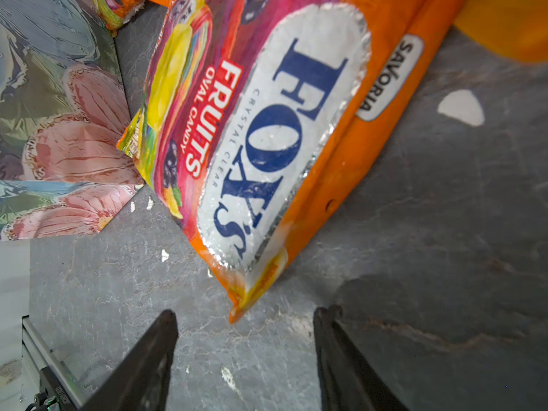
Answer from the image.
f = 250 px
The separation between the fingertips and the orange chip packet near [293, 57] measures 92 mm.
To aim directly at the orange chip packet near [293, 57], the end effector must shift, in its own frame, up.
